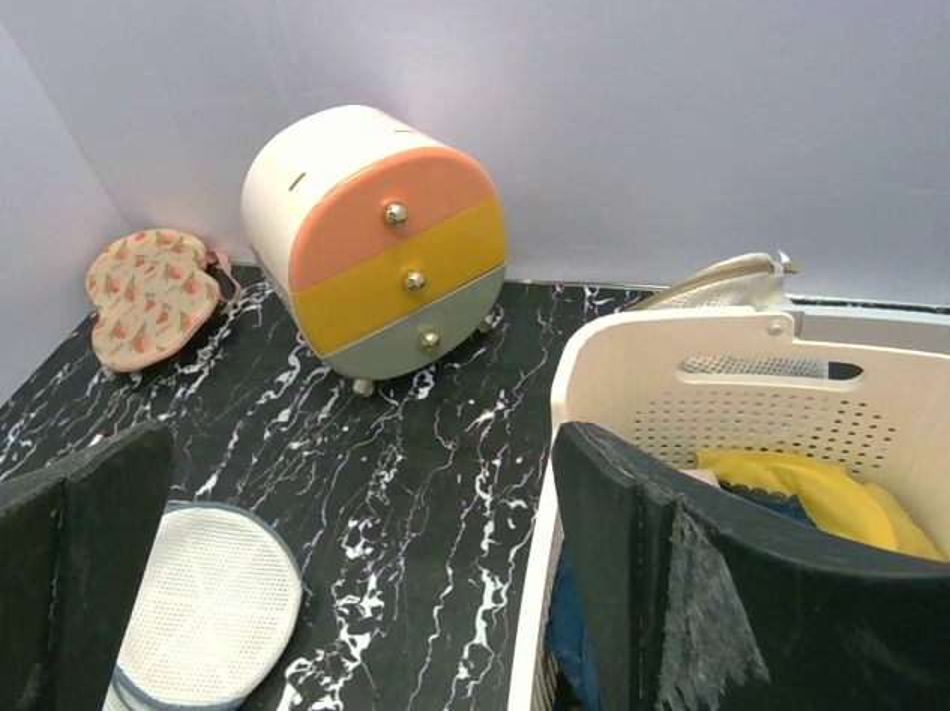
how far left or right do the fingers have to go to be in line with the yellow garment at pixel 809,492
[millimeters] In the left-right direction, the yellow garment at pixel 809,492 is displaced from the claw by 307 mm right.
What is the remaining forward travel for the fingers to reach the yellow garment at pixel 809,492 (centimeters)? Looking down the gripper's axis, the fingertips are behind the yellow garment at pixel 809,492 by 13 cm.
